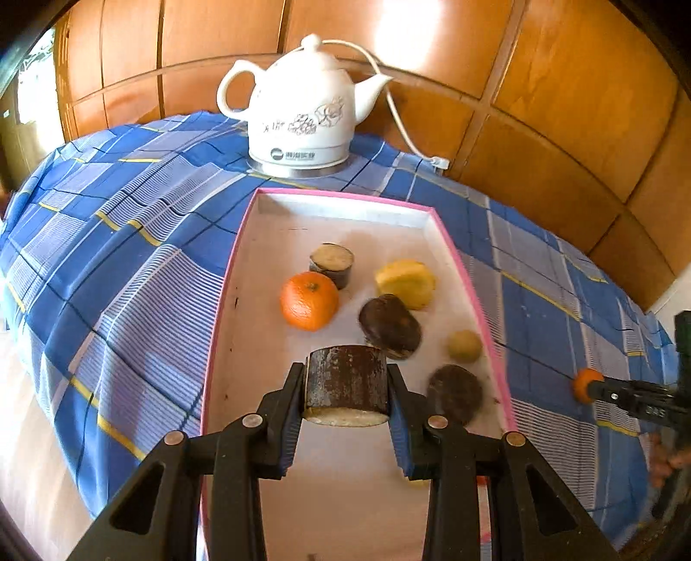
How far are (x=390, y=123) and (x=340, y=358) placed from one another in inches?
18.57

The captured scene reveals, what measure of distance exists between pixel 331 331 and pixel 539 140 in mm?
494

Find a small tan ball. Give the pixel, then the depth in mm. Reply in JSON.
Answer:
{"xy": [464, 345], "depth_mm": 183}

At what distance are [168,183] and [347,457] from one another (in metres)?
0.364

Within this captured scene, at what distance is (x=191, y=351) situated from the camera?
0.535ft

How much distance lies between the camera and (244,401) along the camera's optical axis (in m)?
0.150

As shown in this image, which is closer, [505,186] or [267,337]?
[267,337]

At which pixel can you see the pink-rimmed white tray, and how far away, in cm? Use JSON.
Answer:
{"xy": [450, 306], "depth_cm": 22.5}

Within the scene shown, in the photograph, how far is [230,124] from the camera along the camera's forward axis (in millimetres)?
422

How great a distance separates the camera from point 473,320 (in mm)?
195

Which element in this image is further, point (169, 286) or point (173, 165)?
point (173, 165)

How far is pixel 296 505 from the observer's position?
0.386 feet

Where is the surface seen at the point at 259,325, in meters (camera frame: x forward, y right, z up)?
(0.184, -0.061, -0.017)

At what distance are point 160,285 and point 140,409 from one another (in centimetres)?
9.9

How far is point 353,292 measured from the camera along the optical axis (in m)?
0.216

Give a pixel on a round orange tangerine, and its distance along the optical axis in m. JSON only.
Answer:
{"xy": [308, 300], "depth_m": 0.164}

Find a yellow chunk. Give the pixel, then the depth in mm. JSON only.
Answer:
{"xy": [406, 283], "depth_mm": 204}

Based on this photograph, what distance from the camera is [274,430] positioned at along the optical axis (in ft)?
0.242

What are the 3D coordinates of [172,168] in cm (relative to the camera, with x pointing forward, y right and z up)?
(28.6, -24.6, 19.0)

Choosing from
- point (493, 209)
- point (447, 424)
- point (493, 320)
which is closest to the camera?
point (447, 424)

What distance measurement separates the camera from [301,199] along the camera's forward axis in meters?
0.251
